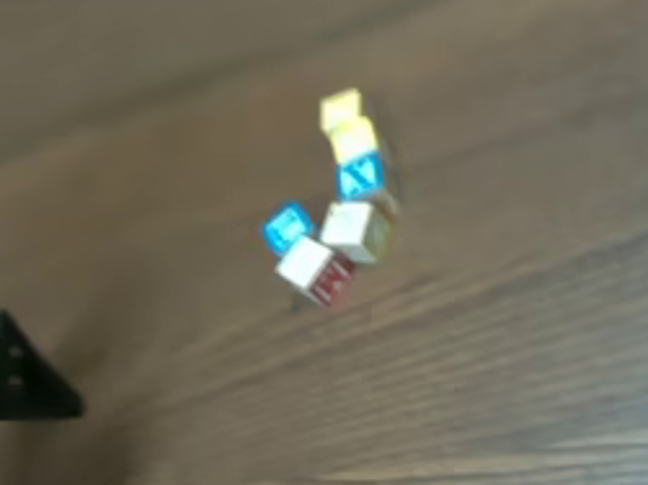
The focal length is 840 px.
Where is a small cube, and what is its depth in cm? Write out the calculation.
Location: (357, 228)
Endpoints: (321, 233), (391, 233)
Size in pixels = 391 - 321 = 70 px
Real size: about 4.6 cm
Distance = focal length * real size / size in pixels = 840 * 4.6 / 70 = 55.2 cm
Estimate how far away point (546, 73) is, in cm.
56.2
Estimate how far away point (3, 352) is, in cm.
46.7
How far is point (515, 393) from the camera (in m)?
0.46
